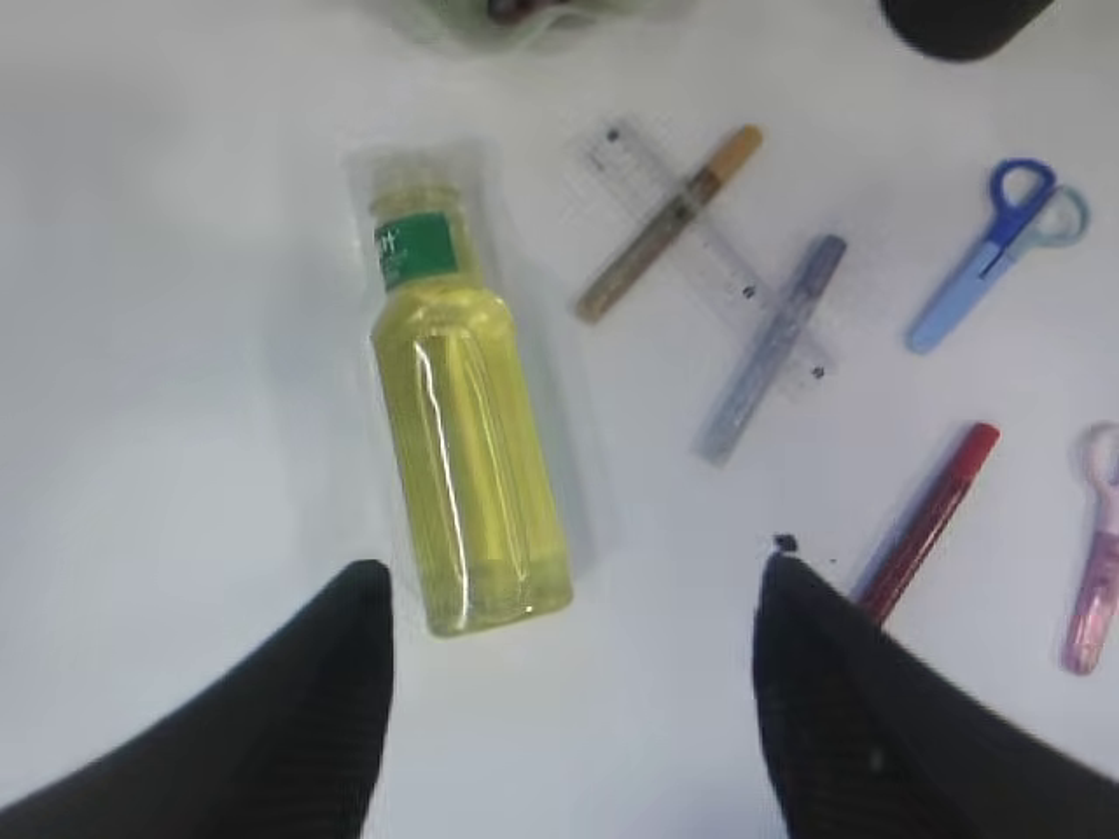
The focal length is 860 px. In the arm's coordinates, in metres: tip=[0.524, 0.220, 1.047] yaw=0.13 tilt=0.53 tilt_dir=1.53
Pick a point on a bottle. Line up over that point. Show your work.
Bottle: pixel (483, 516)
Going straight down, the gripper lands at: (513, 555)
Offset right in the picture ≈ -0.012 m
Offset up in the picture ≈ 0.016 m
Picture right, in the arm's axes = (cos(yaw), sin(yaw)) = (cos(0.13), sin(0.13)) = (0.992, 0.130)
Picture up, in the arm's axes = (-sin(yaw), cos(yaw)) = (-0.130, 0.992)
Move = offset right × picture right + offset up × picture up = -0.012 × (0.992, 0.130) + 0.016 × (-0.130, 0.992) = (-0.014, 0.014) m
New position = tip + move = (0.524, 0.220) + (-0.014, 0.014) = (0.510, 0.234) m
Distance to move = √((-0.014)² + 0.014²) = 0.01980 m
Lined up before the move (within 0.02 m)? 0.01980 < 0.02, so yes
